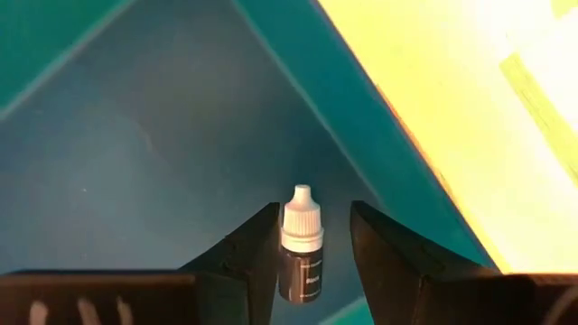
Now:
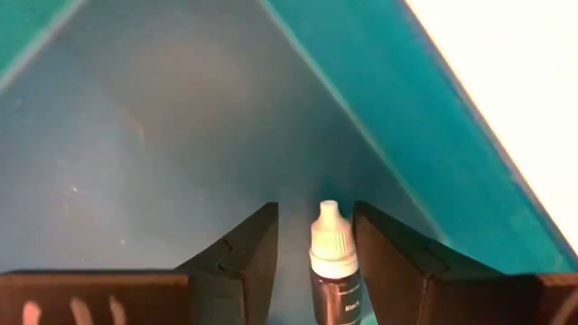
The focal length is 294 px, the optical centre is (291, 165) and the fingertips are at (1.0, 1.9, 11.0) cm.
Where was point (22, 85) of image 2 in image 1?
[40, 98]
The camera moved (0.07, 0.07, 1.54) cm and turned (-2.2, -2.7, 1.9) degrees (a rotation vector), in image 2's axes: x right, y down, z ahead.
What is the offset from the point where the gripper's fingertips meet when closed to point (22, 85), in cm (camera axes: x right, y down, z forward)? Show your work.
Match in image 1: (40, 98)
Lens distortion: small
With the camera's turn undone = (40, 98) rotated by (2.2, 2.7, -1.9) degrees = (59, 97)
Parallax in x = 59 - 22 = 37 px
Pixels from centre = 59 - 291 = -232 px
Depth = (focal length × move right - pixels from centre × move ahead) / parallax = (294 × 0.07 - (-232) × 1.54) / 37 = (20.58 - (-357.28)) / 37 = 377.86 / 37 = 10.2 cm
Right of the camera ≈ -9.5 cm
Down from the camera ≈ -2.8 cm
Offset = (right, down, depth) - fingertips = (-9.5, -2.8, 10.2) - (1.0, 1.9, 11.0) = (-10.5, -4.7, -0.8) cm
Is that point where the fingertips would close? no
